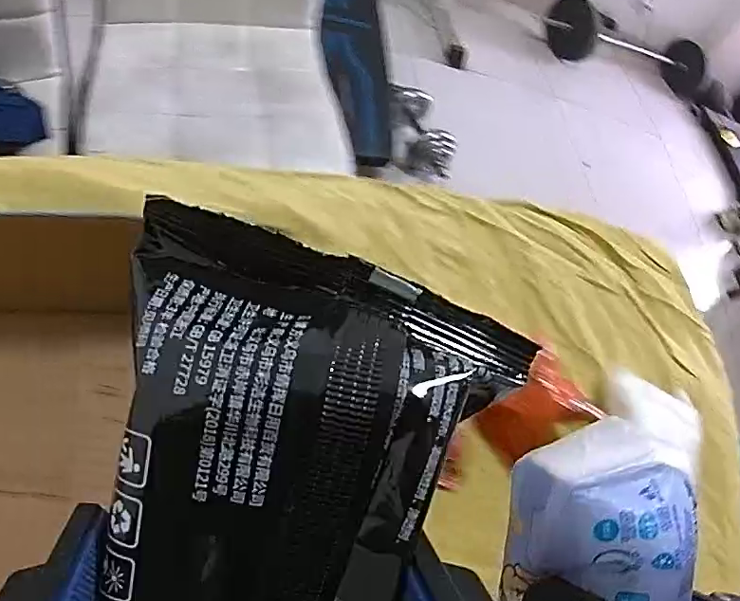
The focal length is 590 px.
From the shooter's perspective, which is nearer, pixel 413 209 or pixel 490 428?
pixel 490 428

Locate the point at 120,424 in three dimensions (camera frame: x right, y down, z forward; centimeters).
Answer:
(-15.5, 7.7, 33.5)

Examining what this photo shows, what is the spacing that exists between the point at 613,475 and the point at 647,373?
417 millimetres

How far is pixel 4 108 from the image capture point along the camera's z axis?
2.292ft

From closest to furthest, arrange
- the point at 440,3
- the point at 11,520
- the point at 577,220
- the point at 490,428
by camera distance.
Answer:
the point at 11,520 < the point at 490,428 < the point at 577,220 < the point at 440,3

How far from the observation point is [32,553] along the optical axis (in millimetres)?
284

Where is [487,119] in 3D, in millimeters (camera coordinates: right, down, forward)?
(397, -582, 1804)

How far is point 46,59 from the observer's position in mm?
771

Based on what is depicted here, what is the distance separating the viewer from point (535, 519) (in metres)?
0.168

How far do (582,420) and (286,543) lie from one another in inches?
15.52

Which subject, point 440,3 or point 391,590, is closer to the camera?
point 391,590

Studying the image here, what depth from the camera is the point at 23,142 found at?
2.325ft

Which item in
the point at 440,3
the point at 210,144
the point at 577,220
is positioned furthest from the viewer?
the point at 440,3

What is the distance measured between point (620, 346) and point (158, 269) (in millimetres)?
516

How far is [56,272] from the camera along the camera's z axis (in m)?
0.303

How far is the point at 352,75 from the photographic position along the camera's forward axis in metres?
1.451

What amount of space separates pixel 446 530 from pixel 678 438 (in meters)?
0.235

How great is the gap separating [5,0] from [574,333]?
0.871 m

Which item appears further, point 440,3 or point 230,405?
point 440,3

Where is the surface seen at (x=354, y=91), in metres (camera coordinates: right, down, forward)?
(-0.022, -0.539, 1.438)

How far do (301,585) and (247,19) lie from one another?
107.8 centimetres

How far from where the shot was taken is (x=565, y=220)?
0.583m

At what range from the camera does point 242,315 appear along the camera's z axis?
0.099 meters
